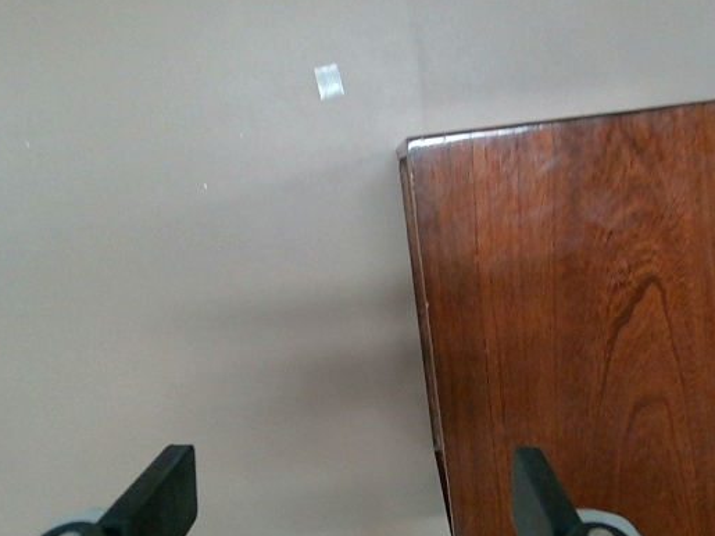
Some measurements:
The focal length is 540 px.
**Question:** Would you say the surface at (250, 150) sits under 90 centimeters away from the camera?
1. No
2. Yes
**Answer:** 2

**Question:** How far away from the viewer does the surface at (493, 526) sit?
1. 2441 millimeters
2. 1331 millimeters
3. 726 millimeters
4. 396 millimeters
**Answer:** 4

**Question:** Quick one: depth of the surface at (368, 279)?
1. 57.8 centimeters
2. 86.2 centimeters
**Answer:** 1

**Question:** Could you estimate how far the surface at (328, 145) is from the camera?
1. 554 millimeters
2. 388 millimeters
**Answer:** 1

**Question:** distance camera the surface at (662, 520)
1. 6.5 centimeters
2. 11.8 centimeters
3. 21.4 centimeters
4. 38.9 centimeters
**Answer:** 4

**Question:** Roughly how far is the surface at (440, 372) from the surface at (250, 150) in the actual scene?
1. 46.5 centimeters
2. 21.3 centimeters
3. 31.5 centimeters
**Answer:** 3

